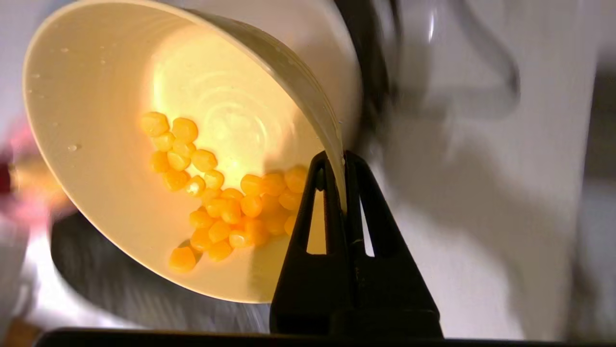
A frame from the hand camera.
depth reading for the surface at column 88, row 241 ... 261 millimeters
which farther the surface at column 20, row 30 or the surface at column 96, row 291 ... The surface at column 20, row 30
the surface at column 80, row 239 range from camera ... 259 millimeters
